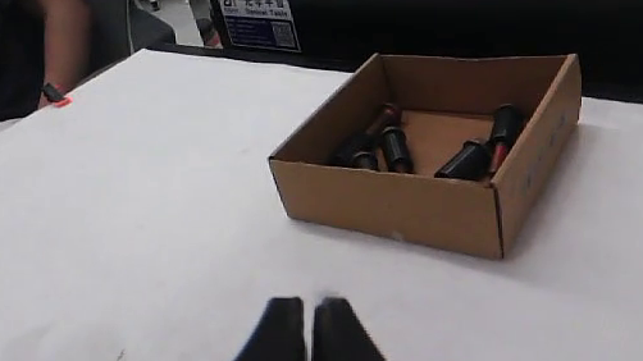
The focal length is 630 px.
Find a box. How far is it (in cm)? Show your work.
Pixel: (393, 206)
Endpoints: (270, 156), (560, 156)
Span in pixels = 560 - 270 = 290 px
Physical span ≈ 18.3 cm
Depth = focal length × physical span / span in pixels = 630 × 18.3 / 290 = 39.8 cm
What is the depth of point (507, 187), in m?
0.331
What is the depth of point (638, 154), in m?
0.391
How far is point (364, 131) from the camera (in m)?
0.475
